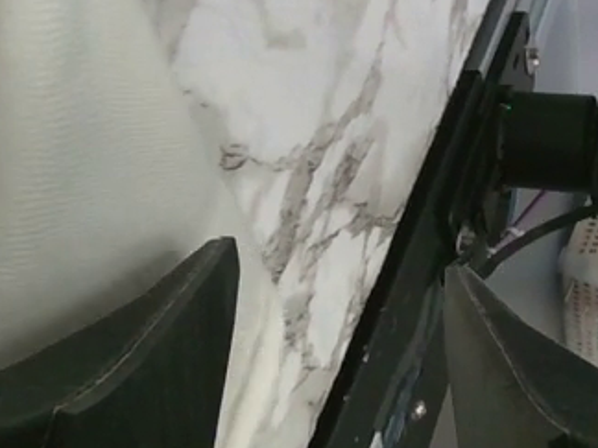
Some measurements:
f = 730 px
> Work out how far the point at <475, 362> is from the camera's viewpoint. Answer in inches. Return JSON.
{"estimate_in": 3.8}
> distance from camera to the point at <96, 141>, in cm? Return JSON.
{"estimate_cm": 12.8}
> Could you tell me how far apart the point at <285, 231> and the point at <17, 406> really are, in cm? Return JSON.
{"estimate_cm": 17.4}
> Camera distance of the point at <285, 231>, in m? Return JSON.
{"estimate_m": 0.251}
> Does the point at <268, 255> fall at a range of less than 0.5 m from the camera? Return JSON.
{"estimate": true}
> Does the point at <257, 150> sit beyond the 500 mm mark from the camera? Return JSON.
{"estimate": false}
